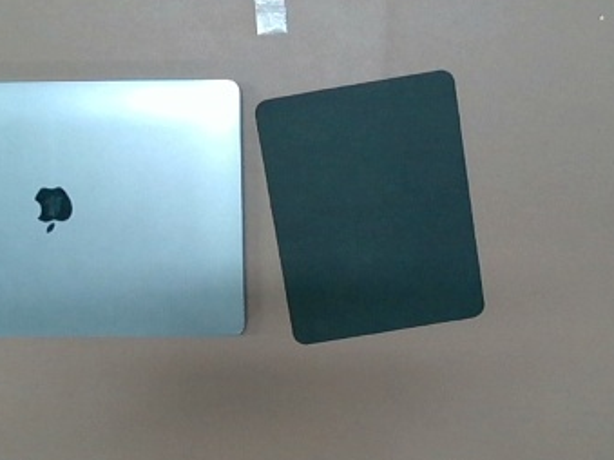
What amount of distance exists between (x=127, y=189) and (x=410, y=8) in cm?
27.0

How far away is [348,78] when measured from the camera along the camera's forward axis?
0.568 meters

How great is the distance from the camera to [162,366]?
0.600 m

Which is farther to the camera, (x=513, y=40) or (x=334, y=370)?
(x=334, y=370)

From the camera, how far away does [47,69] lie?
0.563 metres

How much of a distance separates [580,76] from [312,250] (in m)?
0.259

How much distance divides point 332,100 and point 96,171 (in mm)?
200

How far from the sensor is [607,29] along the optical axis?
566mm

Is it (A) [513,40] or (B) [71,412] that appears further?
(B) [71,412]

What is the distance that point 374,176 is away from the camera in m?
0.578

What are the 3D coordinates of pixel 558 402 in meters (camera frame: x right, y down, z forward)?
(0.216, 0.149, 0.611)

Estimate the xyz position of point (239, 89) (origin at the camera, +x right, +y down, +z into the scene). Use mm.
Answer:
(-54, -114, 566)

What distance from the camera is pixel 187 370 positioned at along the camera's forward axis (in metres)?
0.601

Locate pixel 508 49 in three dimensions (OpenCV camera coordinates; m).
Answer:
(0.161, -0.145, 0.567)

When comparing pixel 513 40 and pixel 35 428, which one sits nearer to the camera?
pixel 513 40

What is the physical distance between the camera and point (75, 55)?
561 millimetres

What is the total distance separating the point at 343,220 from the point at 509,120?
0.158 m

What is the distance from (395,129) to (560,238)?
0.165 metres

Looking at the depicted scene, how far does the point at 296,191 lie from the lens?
1.900 feet

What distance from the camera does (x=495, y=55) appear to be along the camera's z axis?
1.861ft

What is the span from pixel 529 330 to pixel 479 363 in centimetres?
5.1
